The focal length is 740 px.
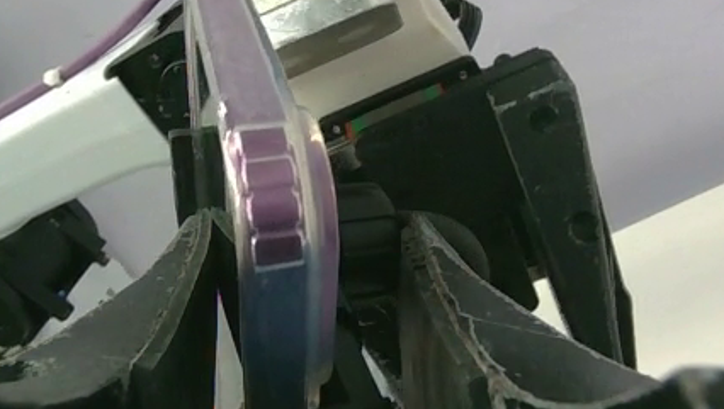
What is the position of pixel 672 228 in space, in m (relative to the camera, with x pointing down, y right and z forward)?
(0.021, 0.287, 0.702)

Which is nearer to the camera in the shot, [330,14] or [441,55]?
[330,14]

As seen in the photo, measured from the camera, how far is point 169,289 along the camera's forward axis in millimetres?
101

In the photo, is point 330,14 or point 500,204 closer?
point 330,14

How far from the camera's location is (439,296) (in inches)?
3.97

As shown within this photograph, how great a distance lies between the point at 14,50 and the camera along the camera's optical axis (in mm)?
706

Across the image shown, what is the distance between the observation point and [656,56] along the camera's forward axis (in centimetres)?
69.7

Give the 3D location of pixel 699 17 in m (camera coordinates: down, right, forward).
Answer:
(-0.172, 0.308, 0.676)

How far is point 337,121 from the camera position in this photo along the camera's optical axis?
0.681 ft

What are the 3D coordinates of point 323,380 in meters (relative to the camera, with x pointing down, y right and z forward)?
(0.029, -0.007, 0.126)

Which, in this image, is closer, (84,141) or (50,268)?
(84,141)

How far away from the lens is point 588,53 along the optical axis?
0.696m

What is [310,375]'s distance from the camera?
0.121 m

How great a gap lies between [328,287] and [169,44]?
0.681 ft

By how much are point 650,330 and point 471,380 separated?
609 mm

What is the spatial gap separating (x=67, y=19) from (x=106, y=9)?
0.139ft

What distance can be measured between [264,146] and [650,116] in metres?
0.692

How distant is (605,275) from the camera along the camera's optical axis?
204mm

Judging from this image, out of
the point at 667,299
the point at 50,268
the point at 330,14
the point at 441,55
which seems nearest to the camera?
the point at 330,14

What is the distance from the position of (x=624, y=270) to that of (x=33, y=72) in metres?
0.607

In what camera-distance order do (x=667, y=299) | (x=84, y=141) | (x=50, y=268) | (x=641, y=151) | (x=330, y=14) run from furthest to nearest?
1. (x=641, y=151)
2. (x=667, y=299)
3. (x=50, y=268)
4. (x=84, y=141)
5. (x=330, y=14)

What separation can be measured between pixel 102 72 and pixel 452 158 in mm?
186

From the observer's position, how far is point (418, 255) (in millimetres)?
119
